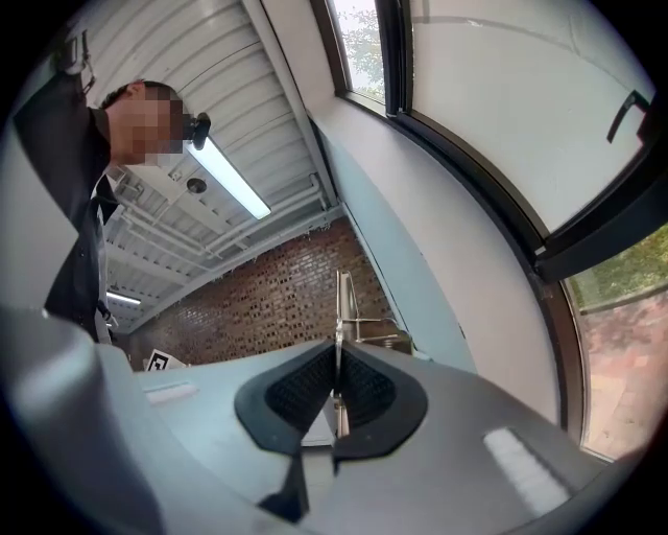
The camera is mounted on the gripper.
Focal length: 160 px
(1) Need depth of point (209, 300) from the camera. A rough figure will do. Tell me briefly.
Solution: Roughly 2.2 m from the viewpoint.
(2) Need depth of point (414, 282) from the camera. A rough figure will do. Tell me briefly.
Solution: Roughly 0.6 m from the viewpoint.
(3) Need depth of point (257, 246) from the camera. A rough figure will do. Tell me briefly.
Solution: Roughly 2.2 m from the viewpoint.
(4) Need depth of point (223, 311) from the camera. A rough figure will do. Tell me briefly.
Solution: Roughly 2.1 m from the viewpoint.
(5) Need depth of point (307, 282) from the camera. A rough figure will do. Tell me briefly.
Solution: Roughly 1.9 m from the viewpoint.
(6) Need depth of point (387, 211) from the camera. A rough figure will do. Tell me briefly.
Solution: Roughly 0.5 m from the viewpoint.
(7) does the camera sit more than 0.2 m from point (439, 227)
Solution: Yes
